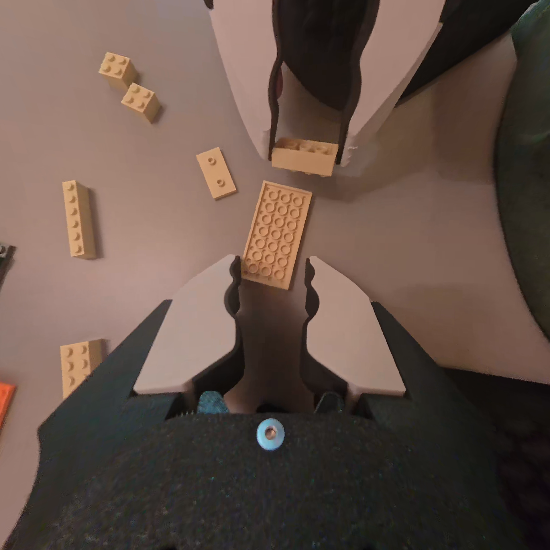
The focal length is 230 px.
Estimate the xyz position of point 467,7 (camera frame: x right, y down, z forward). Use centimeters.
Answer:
(12.0, -16.7, 14.4)

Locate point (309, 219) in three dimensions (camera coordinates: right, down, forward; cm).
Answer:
(2.3, -3.6, 15.1)

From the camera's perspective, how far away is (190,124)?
0.16 meters

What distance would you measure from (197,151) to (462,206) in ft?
0.59

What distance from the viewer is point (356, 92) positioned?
0.10 metres

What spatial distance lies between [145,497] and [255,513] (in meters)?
0.02

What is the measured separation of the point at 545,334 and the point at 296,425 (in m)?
0.18

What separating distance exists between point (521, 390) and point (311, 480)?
15.6 centimetres

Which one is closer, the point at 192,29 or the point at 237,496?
the point at 237,496

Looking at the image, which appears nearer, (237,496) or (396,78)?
(237,496)

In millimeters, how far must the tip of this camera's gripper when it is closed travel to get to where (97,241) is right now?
115

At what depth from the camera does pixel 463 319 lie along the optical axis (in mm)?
143

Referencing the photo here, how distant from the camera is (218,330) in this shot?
7.8 cm

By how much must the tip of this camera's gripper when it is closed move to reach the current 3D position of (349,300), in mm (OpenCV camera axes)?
(31, 19, -50)

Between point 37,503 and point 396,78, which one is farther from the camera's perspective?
point 396,78

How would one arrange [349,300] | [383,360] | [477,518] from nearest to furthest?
[477,518]
[383,360]
[349,300]

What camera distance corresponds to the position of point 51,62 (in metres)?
0.16

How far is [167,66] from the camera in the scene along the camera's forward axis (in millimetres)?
163

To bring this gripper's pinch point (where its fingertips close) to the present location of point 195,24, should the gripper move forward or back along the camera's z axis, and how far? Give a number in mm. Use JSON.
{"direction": "forward", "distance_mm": 23}

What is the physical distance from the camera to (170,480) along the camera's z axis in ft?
0.14

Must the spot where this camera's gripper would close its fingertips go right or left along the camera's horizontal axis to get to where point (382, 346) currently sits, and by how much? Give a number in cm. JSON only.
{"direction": "right", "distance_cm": 3.6}

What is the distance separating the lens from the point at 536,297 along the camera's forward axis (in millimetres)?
136

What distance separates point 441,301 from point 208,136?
187 mm

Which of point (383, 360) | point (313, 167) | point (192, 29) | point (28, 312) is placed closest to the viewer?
point (383, 360)

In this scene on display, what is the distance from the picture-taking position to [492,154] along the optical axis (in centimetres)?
15.4

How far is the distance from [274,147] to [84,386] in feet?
0.39

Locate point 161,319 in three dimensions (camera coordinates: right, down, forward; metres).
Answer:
(-0.040, 0.016, 0.082)
